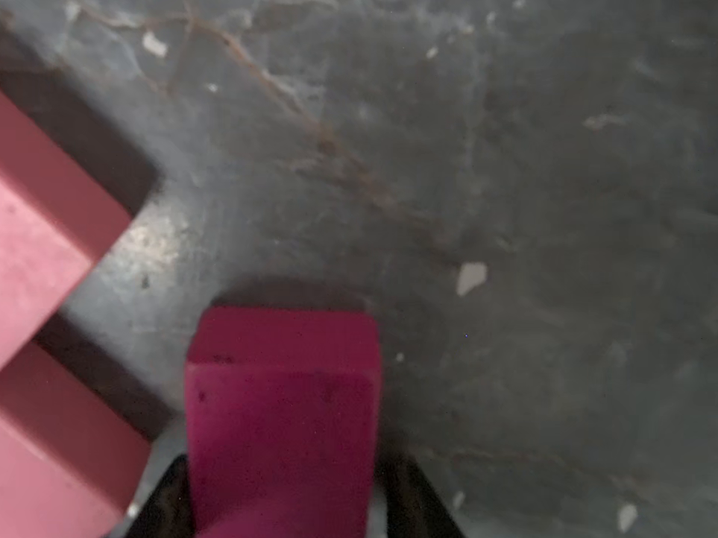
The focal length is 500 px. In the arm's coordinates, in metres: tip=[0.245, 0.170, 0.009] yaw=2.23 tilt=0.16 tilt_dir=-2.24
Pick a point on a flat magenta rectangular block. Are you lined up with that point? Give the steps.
Flat magenta rectangular block: at (283, 414)
Spot straight below the gripper: (302, 482)
Gap right in the image ≈ -0.003 m
Gap up in the image ≈ 0.026 m
Image right, in the arm's axes = (cos(yaw), sin(yaw)) = (cos(2.23), sin(2.23)) = (-0.612, 0.790)
Image up, in the arm's axes = (-sin(yaw), cos(yaw)) = (-0.790, -0.612)
Move = gap right * image right + gap up * image up = -0.003 * (-0.612, 0.790) + 0.026 * (-0.790, -0.612) = (-0.019, -0.018) m
Goal = tip + move = (0.245, 0.170) + (-0.019, -0.018) = (0.226, 0.152) m
Distance to move = sqrt((-0.019)^2 + (-0.018)^2) = 0.026 m
Lined up (within 0.02 m)? 0.026 >= 0.02, so no
